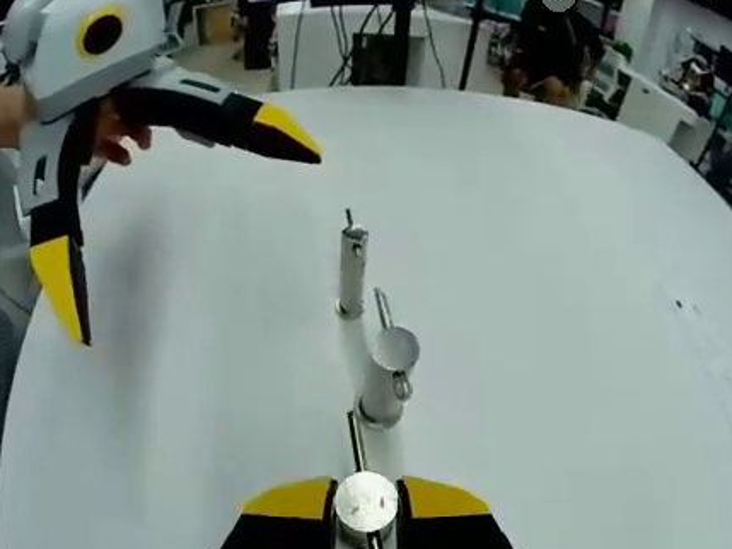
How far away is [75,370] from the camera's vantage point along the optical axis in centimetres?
17.6

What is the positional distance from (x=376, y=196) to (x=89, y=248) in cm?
26.5

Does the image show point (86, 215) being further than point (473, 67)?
No

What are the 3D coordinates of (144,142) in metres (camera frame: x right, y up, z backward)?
(-0.159, 0.102, -0.215)

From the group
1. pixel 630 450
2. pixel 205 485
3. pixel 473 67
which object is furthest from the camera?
pixel 473 67

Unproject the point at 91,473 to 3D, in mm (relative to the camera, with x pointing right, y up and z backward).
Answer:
(-155, -107, -135)

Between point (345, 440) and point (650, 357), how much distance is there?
0.247 metres

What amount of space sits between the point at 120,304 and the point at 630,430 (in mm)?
368

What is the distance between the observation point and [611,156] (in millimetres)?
482

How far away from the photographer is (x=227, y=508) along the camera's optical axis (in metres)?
0.139

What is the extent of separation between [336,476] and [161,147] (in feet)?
1.368

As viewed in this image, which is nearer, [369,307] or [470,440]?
[470,440]

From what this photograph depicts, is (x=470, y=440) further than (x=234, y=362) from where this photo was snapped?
No

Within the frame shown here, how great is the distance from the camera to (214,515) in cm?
13.5

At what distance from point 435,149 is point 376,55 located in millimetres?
1797

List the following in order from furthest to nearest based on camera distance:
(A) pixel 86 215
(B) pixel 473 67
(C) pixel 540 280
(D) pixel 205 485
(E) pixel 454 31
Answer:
(B) pixel 473 67 → (E) pixel 454 31 → (A) pixel 86 215 → (C) pixel 540 280 → (D) pixel 205 485

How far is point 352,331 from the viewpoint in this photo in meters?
0.216

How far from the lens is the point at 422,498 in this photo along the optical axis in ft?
0.289

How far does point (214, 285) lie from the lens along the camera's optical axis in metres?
0.233

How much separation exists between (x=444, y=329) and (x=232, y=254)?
159 millimetres

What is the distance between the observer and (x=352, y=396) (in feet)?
0.615

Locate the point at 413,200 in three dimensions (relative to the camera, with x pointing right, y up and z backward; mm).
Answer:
(42, 66, -313)

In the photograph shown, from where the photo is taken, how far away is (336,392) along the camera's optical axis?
18.8cm
